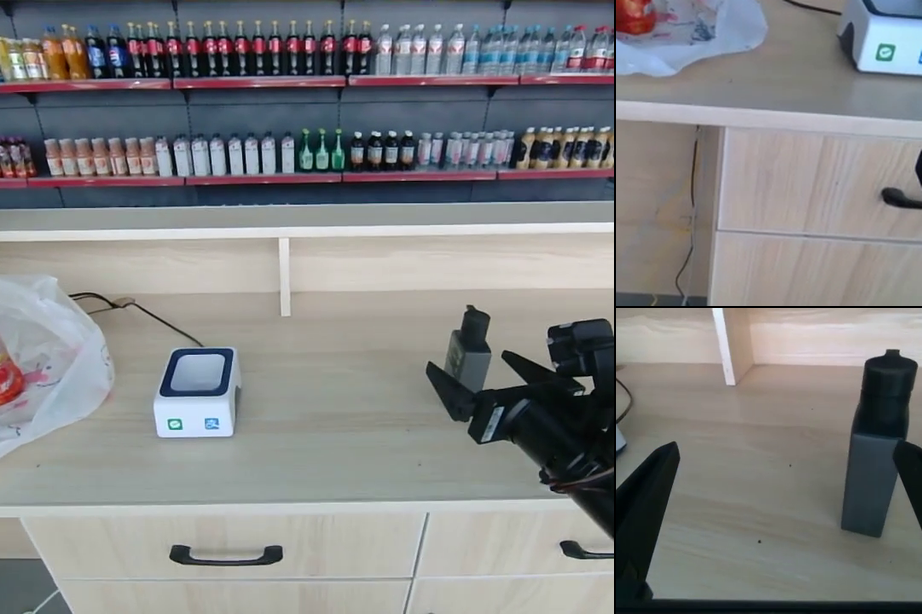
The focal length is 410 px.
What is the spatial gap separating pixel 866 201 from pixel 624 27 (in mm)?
323

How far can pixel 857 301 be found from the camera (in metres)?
0.516

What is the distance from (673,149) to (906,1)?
0.588 metres

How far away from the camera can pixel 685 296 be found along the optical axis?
46.40 inches

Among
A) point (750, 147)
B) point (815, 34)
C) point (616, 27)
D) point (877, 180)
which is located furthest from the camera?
point (815, 34)

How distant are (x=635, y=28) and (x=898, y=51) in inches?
11.20

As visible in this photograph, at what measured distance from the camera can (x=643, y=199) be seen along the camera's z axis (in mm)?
984

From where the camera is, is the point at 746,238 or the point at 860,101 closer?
the point at 860,101

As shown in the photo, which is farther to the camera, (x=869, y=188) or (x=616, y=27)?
(x=616, y=27)

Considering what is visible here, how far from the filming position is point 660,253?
43.14 inches

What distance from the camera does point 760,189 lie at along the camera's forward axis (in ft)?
1.324

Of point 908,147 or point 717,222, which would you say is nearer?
point 908,147

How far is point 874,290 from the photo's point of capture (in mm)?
505

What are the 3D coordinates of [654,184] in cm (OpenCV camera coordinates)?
(-27.7, 7.7, 95.7)

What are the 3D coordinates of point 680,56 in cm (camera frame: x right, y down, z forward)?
(-7.9, -8.4, 35.9)

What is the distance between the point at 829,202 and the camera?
0.420 metres

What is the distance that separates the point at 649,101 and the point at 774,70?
5.58 inches

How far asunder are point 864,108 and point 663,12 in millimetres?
290

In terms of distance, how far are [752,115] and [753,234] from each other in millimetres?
148

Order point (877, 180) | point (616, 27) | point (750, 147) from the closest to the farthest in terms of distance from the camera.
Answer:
point (750, 147) < point (877, 180) < point (616, 27)

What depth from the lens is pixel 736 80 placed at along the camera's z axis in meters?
0.394

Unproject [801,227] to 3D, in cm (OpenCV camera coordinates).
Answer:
(3.3, 8.1, 43.9)

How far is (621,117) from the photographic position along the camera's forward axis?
34.1 cm
